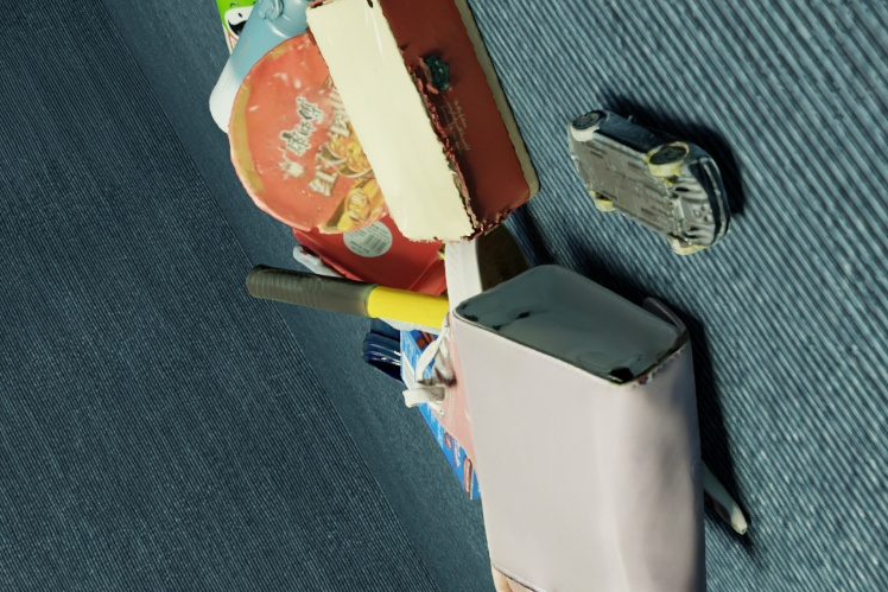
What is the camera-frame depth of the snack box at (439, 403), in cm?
99.6
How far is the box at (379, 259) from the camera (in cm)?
100.8
